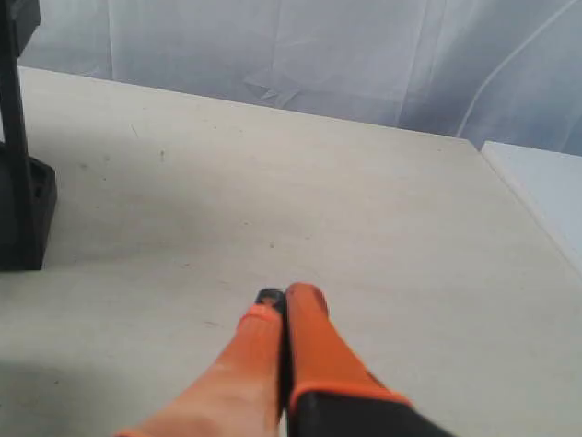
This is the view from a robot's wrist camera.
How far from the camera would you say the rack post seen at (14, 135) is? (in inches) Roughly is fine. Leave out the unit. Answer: 11
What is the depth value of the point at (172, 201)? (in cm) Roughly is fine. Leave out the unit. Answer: 44
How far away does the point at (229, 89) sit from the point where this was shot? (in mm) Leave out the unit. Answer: 683
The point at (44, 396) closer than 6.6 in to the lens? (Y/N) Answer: N
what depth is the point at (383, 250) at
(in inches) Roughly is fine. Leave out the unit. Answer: 18
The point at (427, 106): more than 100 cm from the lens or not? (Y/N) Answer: N
